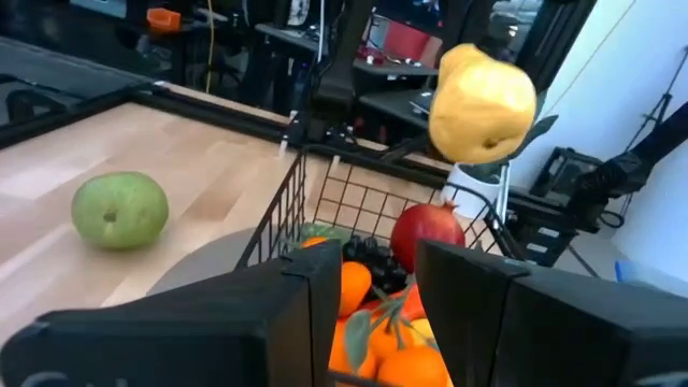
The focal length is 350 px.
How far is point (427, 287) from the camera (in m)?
0.097
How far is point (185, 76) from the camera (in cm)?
218.5
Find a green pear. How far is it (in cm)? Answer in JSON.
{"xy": [119, 211], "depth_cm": 32.9}
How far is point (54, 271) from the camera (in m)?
0.314
